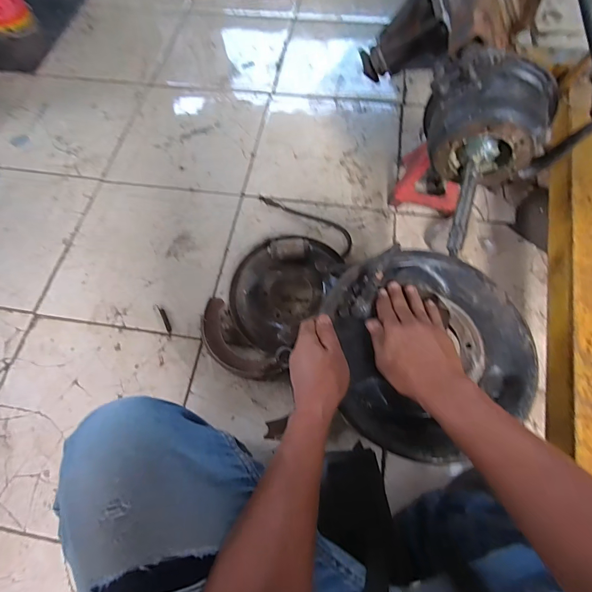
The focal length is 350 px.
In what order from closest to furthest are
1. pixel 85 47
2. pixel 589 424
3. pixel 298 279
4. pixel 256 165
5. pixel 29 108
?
pixel 589 424 < pixel 298 279 < pixel 256 165 < pixel 29 108 < pixel 85 47

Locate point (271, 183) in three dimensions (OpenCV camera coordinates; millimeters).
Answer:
(-67, -303, 950)

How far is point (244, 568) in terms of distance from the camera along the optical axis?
10.62 inches

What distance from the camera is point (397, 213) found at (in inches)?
35.75

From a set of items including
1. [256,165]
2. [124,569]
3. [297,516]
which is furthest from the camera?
[256,165]

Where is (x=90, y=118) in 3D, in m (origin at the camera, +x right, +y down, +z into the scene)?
(-0.616, -0.532, 1.056)

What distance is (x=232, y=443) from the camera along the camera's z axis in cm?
35.7

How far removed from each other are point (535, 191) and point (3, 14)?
1.761 metres

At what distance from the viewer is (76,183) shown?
97.4cm

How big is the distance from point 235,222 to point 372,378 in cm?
59.4

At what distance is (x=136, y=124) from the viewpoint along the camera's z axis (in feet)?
3.457

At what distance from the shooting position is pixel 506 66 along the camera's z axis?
1.729ft

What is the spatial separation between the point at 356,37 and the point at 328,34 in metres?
0.100

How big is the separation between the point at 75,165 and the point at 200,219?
1.412 feet

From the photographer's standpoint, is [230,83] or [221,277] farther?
[230,83]

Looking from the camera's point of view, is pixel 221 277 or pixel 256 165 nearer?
pixel 221 277

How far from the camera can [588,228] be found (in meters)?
0.664

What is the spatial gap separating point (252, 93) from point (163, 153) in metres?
0.341

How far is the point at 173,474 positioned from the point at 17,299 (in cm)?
78.1

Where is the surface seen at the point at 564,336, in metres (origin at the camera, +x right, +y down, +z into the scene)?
(0.461, 0.069, 0.604)

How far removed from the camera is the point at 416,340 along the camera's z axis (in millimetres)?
395

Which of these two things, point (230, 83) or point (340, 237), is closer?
point (340, 237)

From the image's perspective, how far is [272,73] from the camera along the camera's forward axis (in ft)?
3.705
